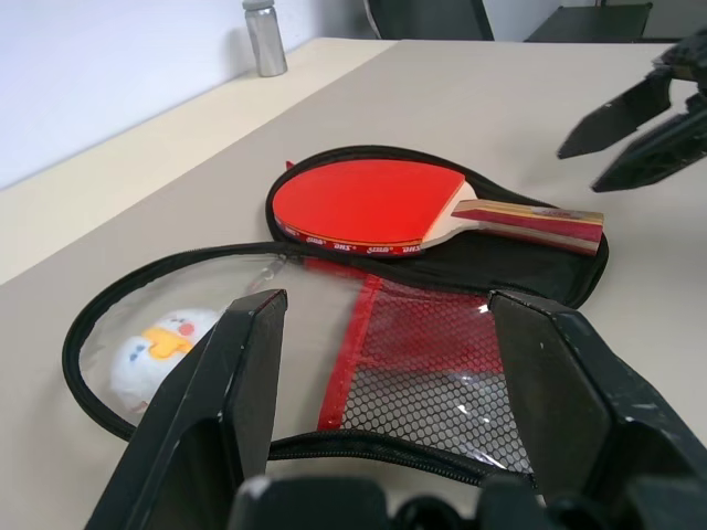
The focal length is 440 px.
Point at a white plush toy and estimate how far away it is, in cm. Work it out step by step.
Position in the image: (146, 358)
Edges: (118, 396), (188, 309)
Apparent size = sqrt((188 - 118)^2 + (396 - 309)^2) = 112 px
Physical size ≈ 5.5 cm
Depth = focal length * physical size / apparent size = 440 * 5.5 / 112 = 21.6 cm
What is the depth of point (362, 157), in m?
0.403
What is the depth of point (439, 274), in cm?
27.1
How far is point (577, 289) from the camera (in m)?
0.258
